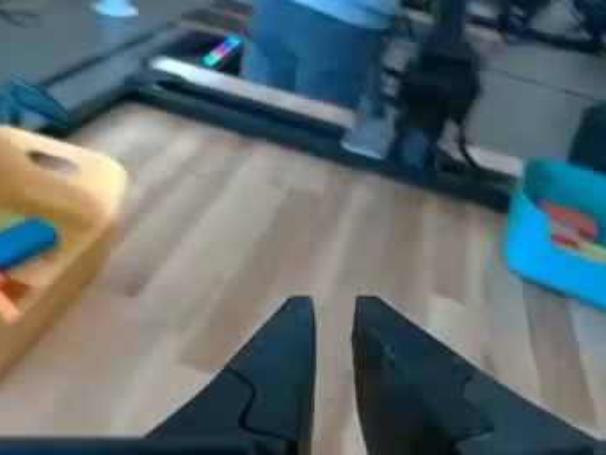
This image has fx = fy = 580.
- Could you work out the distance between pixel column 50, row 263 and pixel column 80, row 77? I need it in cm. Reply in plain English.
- Close to 273.2 centimeters.
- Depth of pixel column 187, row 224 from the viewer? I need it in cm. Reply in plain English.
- Around 53.5 centimeters.
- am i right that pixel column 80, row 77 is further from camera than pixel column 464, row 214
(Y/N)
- Y
